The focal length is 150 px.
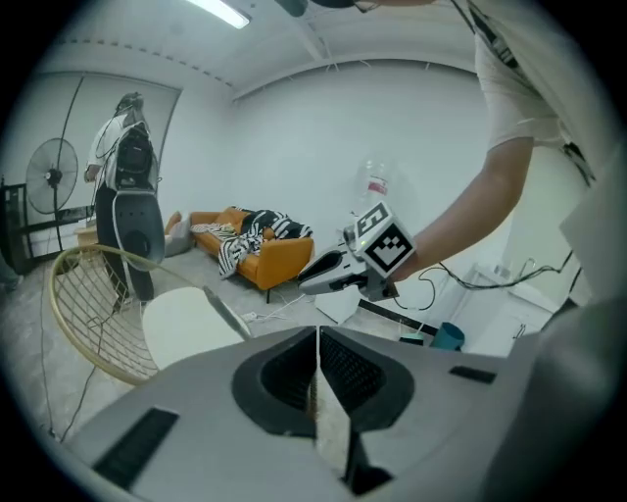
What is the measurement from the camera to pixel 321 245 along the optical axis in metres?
1.615

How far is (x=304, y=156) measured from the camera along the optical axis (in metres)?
1.538

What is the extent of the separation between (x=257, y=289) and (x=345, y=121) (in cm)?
197.0

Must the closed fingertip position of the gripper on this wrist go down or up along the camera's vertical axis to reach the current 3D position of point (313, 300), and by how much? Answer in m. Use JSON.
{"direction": "down", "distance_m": 0.462}

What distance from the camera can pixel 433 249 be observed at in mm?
193

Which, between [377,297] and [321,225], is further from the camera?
[321,225]

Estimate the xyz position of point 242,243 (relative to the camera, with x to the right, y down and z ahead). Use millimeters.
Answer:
(-660, -56, 1247)

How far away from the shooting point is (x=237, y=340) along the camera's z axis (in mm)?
375

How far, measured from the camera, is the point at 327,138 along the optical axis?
1372mm

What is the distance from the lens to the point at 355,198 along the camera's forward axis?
1.072m

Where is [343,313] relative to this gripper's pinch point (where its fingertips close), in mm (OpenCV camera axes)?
(217, 472, 1050)

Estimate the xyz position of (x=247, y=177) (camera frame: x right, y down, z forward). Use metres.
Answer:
(-1.058, -1.109, 2.031)

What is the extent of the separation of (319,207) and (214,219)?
1.670 meters

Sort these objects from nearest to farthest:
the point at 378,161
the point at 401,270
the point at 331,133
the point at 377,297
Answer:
1. the point at 401,270
2. the point at 377,297
3. the point at 378,161
4. the point at 331,133

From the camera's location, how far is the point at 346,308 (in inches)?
45.50

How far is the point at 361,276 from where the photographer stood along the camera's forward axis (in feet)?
0.724

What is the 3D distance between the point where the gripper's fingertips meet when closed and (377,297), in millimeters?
178

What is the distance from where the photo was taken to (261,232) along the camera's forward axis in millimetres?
1482

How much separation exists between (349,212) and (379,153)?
1.707ft

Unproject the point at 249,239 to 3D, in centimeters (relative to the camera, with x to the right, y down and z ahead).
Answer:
(-64.8, -9.9, 136.3)

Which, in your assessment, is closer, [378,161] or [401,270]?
[401,270]

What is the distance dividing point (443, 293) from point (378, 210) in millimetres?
1481

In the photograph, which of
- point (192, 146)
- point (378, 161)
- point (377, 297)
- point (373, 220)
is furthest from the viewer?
point (192, 146)

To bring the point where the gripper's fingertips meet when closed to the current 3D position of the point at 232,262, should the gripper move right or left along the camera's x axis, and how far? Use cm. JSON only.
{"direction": "left", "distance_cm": 75.7}

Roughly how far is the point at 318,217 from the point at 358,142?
0.866 meters

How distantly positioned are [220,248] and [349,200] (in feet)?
4.486

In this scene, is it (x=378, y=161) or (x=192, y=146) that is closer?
(x=378, y=161)
